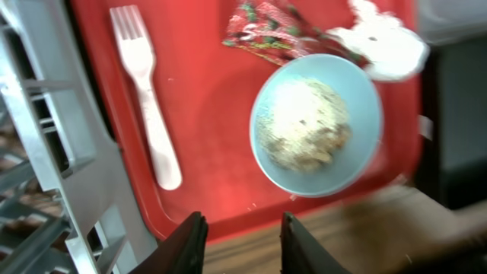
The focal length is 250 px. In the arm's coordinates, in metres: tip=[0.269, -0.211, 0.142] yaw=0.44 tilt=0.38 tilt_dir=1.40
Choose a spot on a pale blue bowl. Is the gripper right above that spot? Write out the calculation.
Pale blue bowl: at (327, 68)
Spot straight below the gripper: (209, 150)
Gap right in the image ≈ 0.101 m
Gap up in the image ≈ 0.076 m
Image right, in the arm's axes = (cos(yaw), sin(yaw)) = (cos(0.44), sin(0.44)) = (0.905, 0.426)
Image up, in the arm's axes = (-sin(yaw), cos(yaw)) = (-0.426, 0.905)
Move = gap right × image right + gap up × image up = 0.101 × (0.905, 0.426) + 0.076 × (-0.426, 0.905) = (0.059, 0.112) m
New position = tip + move = (0.269, -0.211) + (0.059, 0.112) = (0.328, -0.099) m
Distance to move = √(0.059² + 0.112²) = 0.127 m
Lined up (within 0.02 m)? 0.127 ≥ 0.02, so no
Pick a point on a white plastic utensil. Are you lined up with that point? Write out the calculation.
White plastic utensil: at (135, 50)
Spot straight below the gripper: (209, 150)
Gap right in the image ≈ -0.060 m
Gap up in the image ≈ 0.088 m
Image right, in the arm's axes = (cos(yaw), sin(yaw)) = (cos(0.44), sin(0.44)) = (0.905, 0.426)
Image up, in the arm's axes = (-sin(yaw), cos(yaw)) = (-0.426, 0.905)
Move = gap right × image right + gap up × image up = -0.060 × (0.905, 0.426) + 0.088 × (-0.426, 0.905) = (-0.092, 0.054) m
New position = tip + move = (0.269, -0.211) + (-0.092, 0.054) = (0.177, -0.157) m
Distance to move = √((-0.092)² + 0.054²) = 0.107 m
Lined up (within 0.02 m)? 0.107 ≥ 0.02, so no
